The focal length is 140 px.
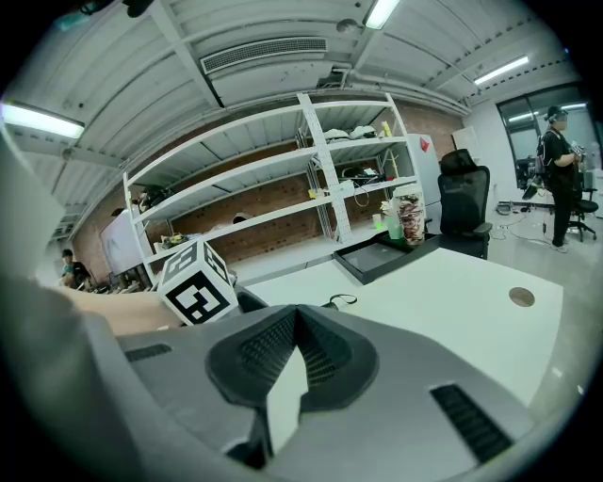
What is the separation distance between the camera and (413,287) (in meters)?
0.258

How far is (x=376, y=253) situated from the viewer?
1.528 ft

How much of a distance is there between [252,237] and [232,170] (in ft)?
3.003

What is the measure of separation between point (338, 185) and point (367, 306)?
3.338 feet

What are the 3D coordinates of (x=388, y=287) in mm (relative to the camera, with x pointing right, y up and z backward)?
(206, -121, -292)

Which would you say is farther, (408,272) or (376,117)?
(376,117)

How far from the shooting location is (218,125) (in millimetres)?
1451

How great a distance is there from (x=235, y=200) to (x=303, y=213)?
2.840 ft

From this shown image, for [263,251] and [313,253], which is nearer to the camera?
[313,253]

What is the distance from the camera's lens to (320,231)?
5.884 ft

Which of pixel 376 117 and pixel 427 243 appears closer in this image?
pixel 427 243

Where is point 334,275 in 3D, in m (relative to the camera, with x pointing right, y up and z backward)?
(0.107, -0.123, -0.430)

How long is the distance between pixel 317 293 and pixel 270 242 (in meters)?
1.455

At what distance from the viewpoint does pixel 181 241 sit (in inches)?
41.96

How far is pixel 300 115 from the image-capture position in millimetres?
1105

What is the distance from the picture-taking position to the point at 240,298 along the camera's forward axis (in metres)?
0.227

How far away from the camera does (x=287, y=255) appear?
138.2 cm

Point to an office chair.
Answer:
(462,201)
